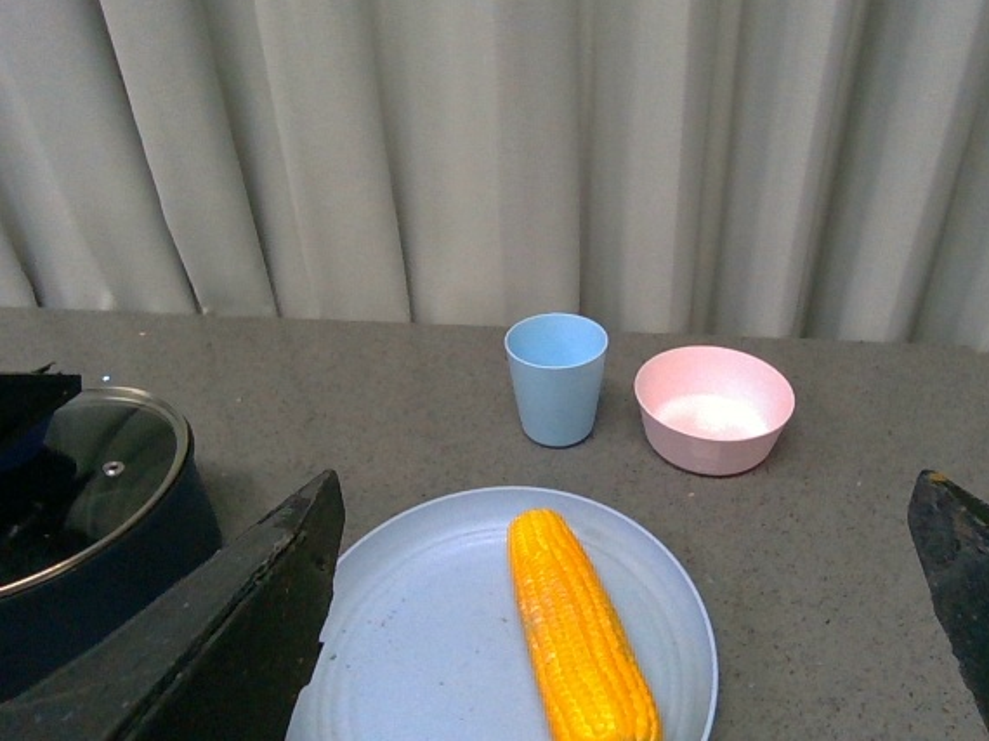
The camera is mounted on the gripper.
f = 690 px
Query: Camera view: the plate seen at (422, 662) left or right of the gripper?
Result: left
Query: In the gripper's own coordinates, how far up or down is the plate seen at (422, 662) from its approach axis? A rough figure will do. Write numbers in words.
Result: down: twenty-eight centimetres
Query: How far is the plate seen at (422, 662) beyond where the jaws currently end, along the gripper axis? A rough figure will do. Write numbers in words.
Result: sixteen centimetres
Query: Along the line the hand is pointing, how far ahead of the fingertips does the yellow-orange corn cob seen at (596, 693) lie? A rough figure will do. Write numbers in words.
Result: eleven centimetres
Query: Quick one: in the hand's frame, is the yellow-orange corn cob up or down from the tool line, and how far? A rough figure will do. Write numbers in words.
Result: down: twenty-three centimetres
